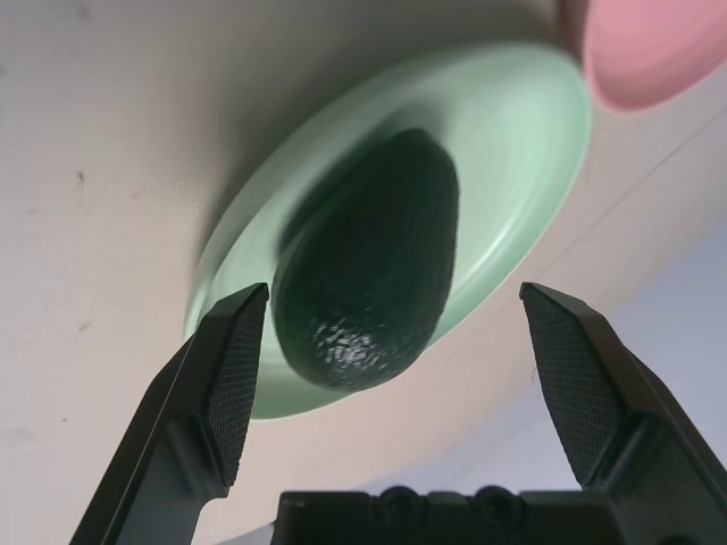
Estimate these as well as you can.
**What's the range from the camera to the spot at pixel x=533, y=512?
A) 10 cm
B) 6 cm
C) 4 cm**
B

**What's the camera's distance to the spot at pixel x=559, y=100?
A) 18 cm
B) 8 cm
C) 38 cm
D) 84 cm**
A

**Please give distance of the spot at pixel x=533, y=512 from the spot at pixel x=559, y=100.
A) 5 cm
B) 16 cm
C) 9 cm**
B

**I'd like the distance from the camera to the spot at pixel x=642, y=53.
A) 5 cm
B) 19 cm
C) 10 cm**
B

